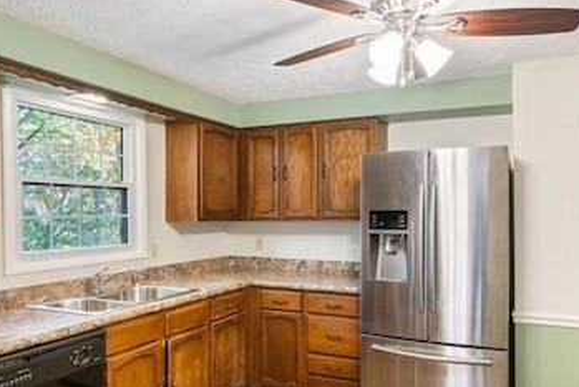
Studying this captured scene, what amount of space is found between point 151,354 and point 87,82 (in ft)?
5.16

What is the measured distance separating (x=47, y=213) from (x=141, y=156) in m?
0.83

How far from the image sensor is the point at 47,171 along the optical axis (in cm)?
288

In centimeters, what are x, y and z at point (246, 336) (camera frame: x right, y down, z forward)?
(-32, 109, 352)

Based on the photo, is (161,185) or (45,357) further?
(161,185)

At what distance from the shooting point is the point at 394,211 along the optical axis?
9.26 feet

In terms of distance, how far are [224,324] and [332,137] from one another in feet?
5.32

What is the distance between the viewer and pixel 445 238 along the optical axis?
2.62 meters

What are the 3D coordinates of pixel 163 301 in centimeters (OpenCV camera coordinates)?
(-73, 63, 271)

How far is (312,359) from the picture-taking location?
333cm

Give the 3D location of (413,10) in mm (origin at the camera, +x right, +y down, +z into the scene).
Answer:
(446, -645, 1677)

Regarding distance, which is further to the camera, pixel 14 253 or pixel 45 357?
pixel 14 253

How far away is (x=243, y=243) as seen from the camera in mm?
4328

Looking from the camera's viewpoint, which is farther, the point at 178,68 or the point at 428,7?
the point at 178,68

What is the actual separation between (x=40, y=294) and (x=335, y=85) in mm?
2331

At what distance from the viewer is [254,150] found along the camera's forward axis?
3991 millimetres

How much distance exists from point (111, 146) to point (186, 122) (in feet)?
1.85

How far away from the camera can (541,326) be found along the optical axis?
2712 millimetres

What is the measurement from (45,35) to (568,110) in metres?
2.93

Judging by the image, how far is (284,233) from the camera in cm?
415

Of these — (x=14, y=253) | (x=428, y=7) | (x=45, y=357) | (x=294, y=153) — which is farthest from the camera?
(x=294, y=153)

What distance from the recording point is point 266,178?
391 cm

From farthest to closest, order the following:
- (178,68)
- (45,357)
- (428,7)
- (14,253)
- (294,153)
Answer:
1. (294,153)
2. (178,68)
3. (14,253)
4. (45,357)
5. (428,7)
